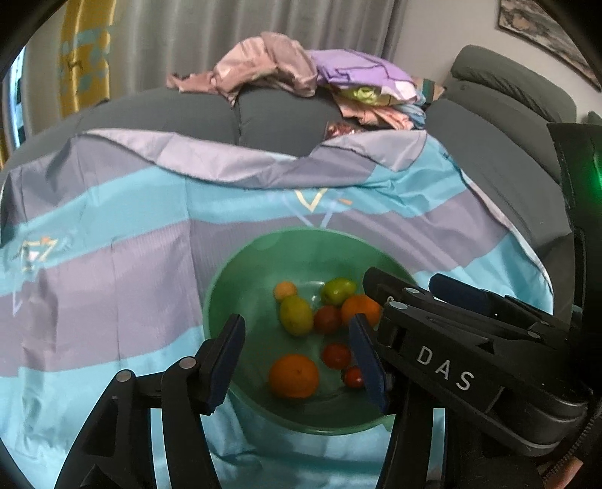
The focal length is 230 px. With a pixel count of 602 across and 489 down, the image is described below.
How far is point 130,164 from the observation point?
36.7 cm

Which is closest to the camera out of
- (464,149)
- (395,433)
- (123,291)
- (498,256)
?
(395,433)

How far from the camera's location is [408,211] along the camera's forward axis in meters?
0.493

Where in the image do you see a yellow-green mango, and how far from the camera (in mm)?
(296, 315), 225 mm

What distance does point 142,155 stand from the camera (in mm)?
361

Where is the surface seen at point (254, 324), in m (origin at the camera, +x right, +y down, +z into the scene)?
(-0.049, 0.071, 0.238)

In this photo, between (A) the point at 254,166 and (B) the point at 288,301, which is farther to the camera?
(A) the point at 254,166

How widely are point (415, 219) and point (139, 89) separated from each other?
101.7cm

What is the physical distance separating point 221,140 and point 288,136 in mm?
159

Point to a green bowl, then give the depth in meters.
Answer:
(222, 278), 0.193 meters

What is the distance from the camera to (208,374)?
70mm

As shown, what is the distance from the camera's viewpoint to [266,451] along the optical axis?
0.143m

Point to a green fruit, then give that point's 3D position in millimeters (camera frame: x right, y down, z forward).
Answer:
[338, 290], at (43, 37, 259)

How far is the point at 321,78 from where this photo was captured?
41.8cm

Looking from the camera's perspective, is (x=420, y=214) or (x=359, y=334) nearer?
(x=359, y=334)

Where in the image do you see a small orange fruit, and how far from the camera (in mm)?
(285, 290), 259 mm

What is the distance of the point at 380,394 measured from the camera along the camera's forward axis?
66mm

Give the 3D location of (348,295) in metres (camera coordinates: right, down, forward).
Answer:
(0.055, 0.042, 0.258)

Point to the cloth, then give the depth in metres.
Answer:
(113,282), 0.235 metres

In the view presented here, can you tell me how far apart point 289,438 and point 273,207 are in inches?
13.14

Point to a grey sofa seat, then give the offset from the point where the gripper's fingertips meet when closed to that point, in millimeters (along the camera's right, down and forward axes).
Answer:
(169,113), offset (-285, -353, 247)

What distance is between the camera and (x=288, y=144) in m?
0.511

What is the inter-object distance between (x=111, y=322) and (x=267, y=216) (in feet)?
0.925
